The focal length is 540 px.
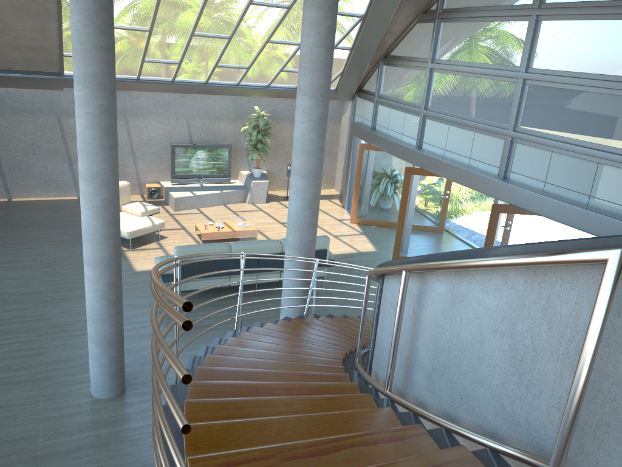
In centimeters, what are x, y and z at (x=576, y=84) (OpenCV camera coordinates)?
(362, -204, 735)

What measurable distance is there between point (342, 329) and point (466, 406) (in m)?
4.04

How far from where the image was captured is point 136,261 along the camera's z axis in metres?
9.92

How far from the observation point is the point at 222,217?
506 inches

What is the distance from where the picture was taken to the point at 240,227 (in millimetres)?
11471

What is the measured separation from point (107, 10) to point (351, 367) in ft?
12.6

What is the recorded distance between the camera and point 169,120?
1371 cm

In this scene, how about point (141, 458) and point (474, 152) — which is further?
point (474, 152)

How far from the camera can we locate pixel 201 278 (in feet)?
28.0

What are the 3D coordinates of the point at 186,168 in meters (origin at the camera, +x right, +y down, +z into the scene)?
(-3.22, -1.68, 13.88)

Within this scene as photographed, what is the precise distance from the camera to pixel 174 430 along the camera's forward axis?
8.18 ft

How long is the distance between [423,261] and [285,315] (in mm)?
4458

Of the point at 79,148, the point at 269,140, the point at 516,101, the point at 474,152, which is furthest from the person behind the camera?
the point at 269,140

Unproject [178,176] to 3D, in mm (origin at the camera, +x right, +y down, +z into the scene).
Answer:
(-3415, -1477, 13861)

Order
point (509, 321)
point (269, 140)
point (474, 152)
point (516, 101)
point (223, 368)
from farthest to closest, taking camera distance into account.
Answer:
1. point (269, 140)
2. point (474, 152)
3. point (516, 101)
4. point (223, 368)
5. point (509, 321)

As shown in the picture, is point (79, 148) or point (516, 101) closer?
point (79, 148)

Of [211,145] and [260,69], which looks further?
[211,145]

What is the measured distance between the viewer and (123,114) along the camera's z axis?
1321 centimetres

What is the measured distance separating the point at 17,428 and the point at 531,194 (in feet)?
23.5

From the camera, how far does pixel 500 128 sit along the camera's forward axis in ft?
28.3

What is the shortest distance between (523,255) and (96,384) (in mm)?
5560

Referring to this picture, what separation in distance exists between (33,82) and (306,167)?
317 inches

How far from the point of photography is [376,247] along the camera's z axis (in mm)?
11785
